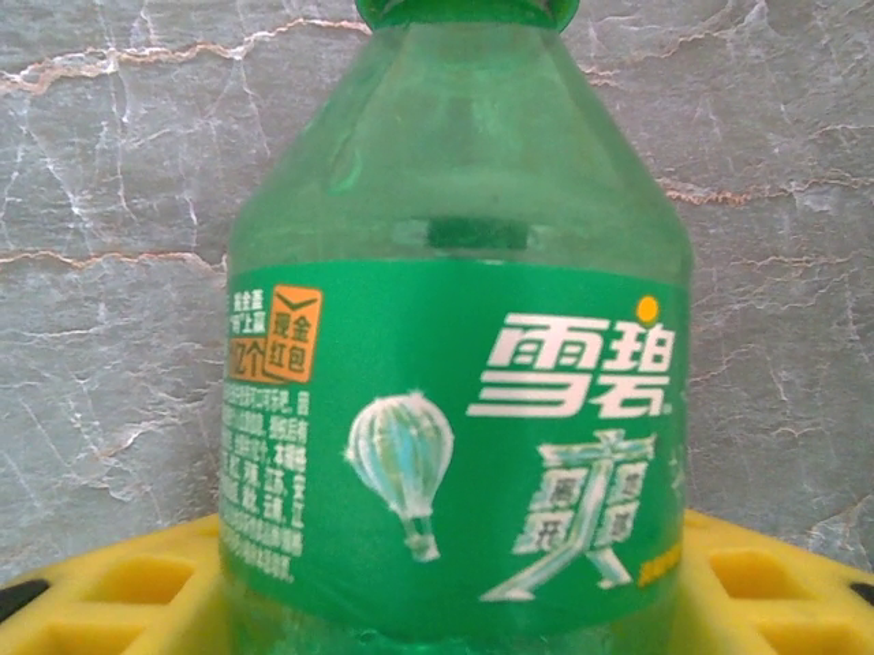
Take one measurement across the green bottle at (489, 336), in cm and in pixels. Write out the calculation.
Actual size ≈ 5.7 cm
Edges: (228, 336), (688, 336)
Size in pixels = 688 - 228 = 460 px
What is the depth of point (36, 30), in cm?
9.8
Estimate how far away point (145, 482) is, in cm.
9.8
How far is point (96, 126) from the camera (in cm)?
9.9
